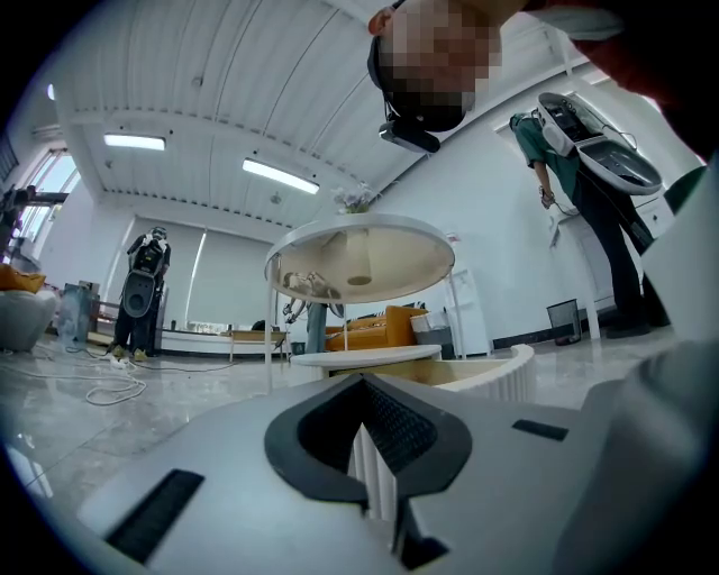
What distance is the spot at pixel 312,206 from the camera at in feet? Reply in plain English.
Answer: Around 10.1 ft.
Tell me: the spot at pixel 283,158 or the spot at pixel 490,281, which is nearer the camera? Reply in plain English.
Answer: The spot at pixel 490,281 is the nearer one.
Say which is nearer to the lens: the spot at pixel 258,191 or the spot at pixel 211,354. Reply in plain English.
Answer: The spot at pixel 211,354 is nearer the lens.
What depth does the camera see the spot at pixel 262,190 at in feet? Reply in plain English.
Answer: That's 8.4 ft.
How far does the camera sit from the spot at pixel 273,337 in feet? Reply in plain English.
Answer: Approximately 7.5 ft.
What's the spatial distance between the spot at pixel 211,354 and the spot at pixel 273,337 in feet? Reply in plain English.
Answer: The distance is about 4.2 ft.
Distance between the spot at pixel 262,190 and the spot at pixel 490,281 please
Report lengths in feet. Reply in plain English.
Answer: Roughly 12.1 ft in a straight line.
